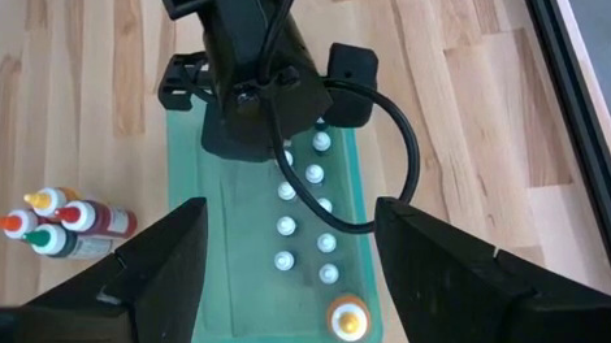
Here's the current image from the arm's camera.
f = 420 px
Figure out whether the point at (72, 177) or the point at (449, 229) is nearer the camera. Answer: Looks like the point at (449, 229).
Taking the point at (234, 101) as the closer one, how much farther is the point at (265, 256) in inches? Answer: 8.5 inches behind.
So how far away from us is the point at (482, 3) in this picture in inches? Answer: Approximately 19.2 inches.
What's the distance between the point at (234, 101) and the point at (482, 3) in inches? Answer: My estimate is 15.0 inches.
Need depth of the point at (94, 24) from the camera. Use inches. Answer: That's 20.7 inches.
distance from camera to the point at (198, 265) in inches? Answer: I'd estimate 3.5 inches.
I want to know how far the point at (94, 24) is from the point at (449, 229). Use inches. Answer: approx 22.6 inches
